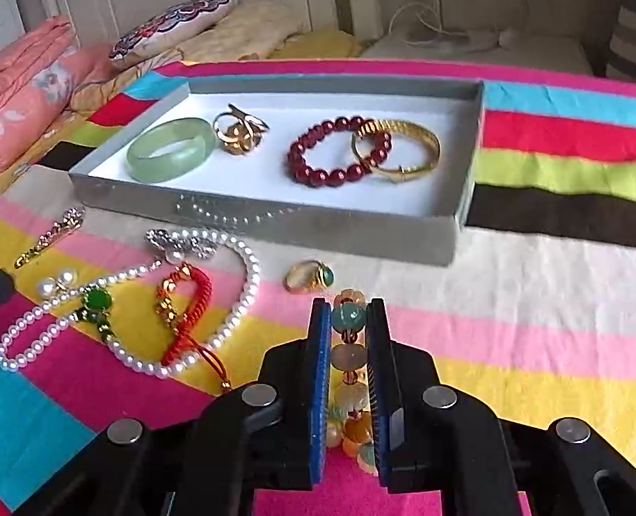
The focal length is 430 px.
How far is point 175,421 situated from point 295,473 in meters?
0.127

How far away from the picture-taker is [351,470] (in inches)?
5.76

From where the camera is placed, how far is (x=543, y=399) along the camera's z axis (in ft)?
0.487

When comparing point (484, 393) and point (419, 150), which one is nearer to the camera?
point (484, 393)

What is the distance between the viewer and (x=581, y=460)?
5.5cm

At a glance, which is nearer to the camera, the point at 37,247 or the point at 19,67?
the point at 37,247

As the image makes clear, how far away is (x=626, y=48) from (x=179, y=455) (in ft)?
2.833

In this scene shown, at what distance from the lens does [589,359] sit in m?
0.154

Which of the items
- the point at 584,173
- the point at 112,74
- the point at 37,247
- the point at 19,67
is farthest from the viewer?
the point at 112,74

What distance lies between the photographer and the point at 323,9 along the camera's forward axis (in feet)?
3.427

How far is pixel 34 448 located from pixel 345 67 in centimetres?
44.3

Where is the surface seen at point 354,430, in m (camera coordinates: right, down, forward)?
(0.010, 0.053, 0.122)

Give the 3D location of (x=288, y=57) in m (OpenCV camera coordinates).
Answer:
(-0.076, -0.478, 0.947)

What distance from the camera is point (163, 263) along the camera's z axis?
250 millimetres

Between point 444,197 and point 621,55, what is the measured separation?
2.204 ft

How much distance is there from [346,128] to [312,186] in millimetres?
74

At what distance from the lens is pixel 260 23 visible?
0.991 m

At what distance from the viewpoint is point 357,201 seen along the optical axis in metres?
0.257

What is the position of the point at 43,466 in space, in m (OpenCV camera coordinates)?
(-0.133, 0.104, 0.158)

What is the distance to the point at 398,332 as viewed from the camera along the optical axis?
0.188 meters

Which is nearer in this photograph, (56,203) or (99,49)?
(56,203)

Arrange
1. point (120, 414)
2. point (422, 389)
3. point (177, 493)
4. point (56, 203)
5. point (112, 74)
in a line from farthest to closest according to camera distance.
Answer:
1. point (112, 74)
2. point (56, 203)
3. point (120, 414)
4. point (422, 389)
5. point (177, 493)

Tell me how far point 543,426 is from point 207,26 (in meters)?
1.121
